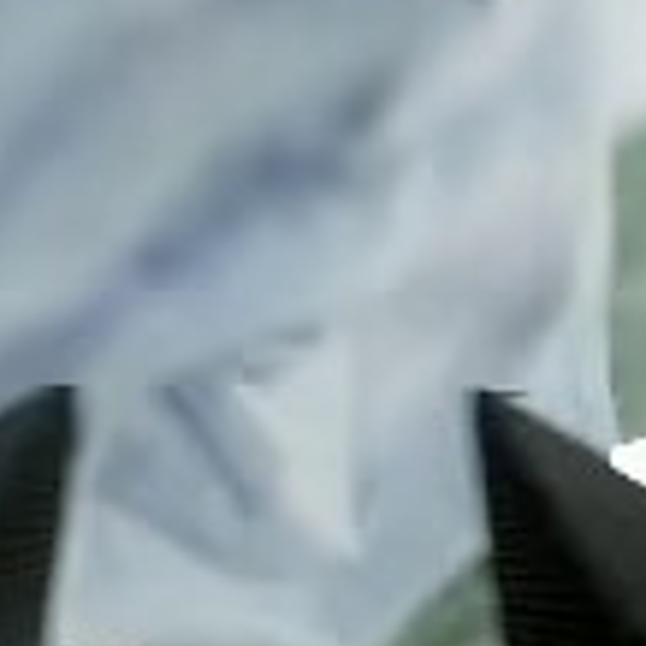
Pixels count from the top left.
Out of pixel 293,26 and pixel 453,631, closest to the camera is pixel 293,26.
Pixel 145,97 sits 38.4 centimetres from the camera.
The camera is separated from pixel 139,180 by 38.7 centimetres.
